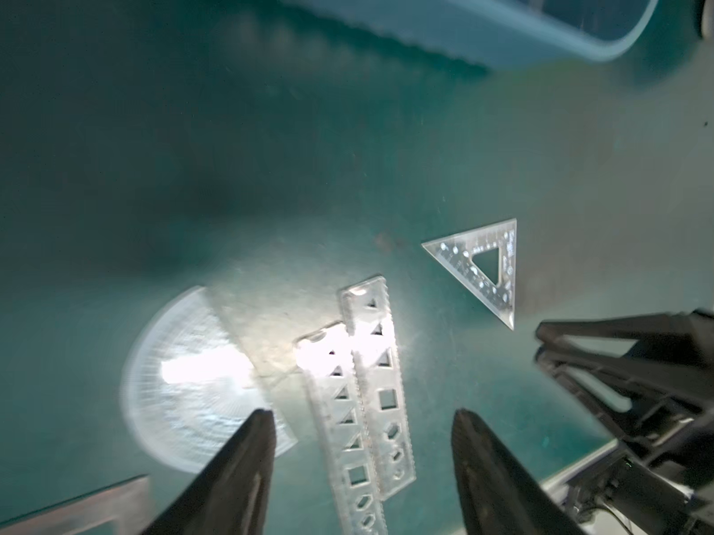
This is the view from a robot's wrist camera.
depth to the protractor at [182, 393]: 15 centimetres.
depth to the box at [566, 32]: 12 centimetres.
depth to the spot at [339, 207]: 16 centimetres.
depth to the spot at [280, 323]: 16 centimetres.
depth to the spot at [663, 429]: 17 centimetres.
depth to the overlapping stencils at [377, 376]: 20 centimetres.
